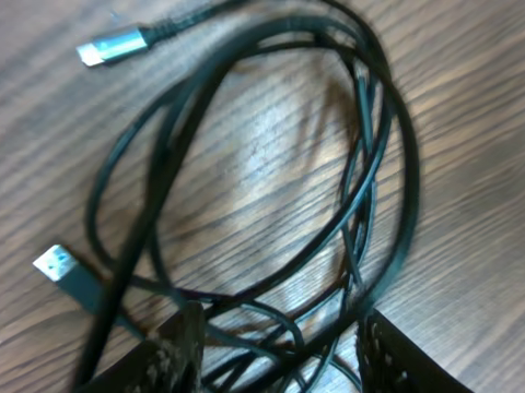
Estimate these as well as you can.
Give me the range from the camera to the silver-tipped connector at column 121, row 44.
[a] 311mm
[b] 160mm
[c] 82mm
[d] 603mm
b
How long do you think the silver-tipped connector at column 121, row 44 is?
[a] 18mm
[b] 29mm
b
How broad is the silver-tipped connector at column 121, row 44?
13mm
